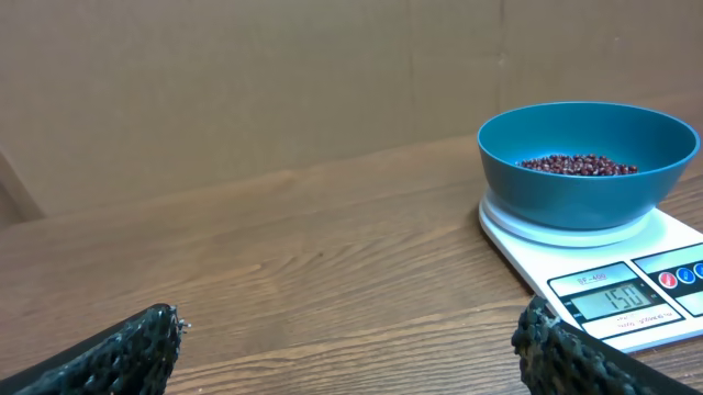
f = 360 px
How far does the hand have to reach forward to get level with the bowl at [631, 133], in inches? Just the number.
10.6
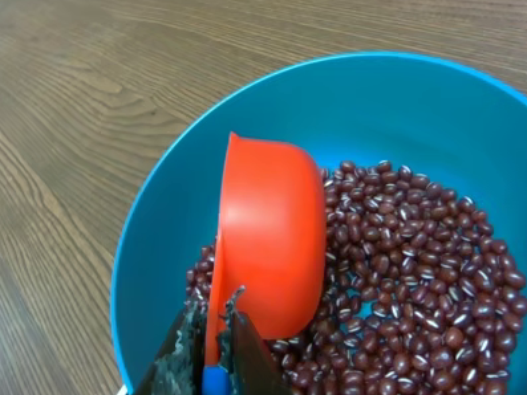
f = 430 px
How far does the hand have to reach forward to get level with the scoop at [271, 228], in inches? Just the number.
1.0
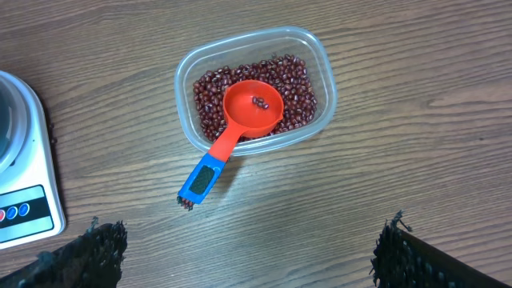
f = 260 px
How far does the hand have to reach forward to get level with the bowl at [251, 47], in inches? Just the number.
8.8
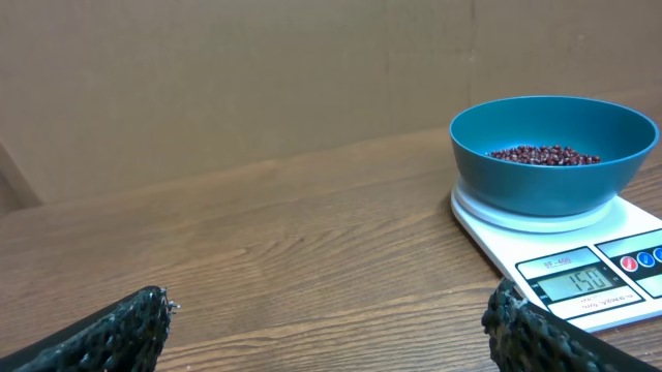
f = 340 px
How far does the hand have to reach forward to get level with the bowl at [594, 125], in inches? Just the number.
10.6
